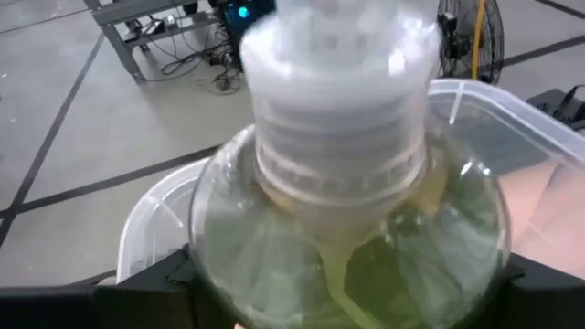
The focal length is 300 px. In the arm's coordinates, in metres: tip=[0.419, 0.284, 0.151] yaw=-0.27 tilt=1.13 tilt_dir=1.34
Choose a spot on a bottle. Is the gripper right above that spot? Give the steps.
Bottle: at (350, 236)
Where the gripper would land: (322, 219)
Gap right in the picture ~ 0.006 m
Gap up in the picture ~ -0.028 m
Picture right, in the arm's axes = (cos(yaw), sin(yaw)) = (cos(-0.27), sin(-0.27)) = (0.964, -0.267)
Picture up, in the arm's axes = (-sin(yaw), cos(yaw)) = (0.267, 0.964)
Move = gap right * picture right + gap up * picture up = 0.006 * (0.964, -0.267) + (-0.028) * (0.267, 0.964) = (-0.002, -0.029) m
New position = tip + move = (0.419, 0.284) + (-0.002, -0.029) = (0.417, 0.255) m
Length of the move = sqrt((-0.002)**2 + (-0.029)**2) = 0.029 m
Lined up (within 0.02 m)? 0.029 >= 0.02, so no
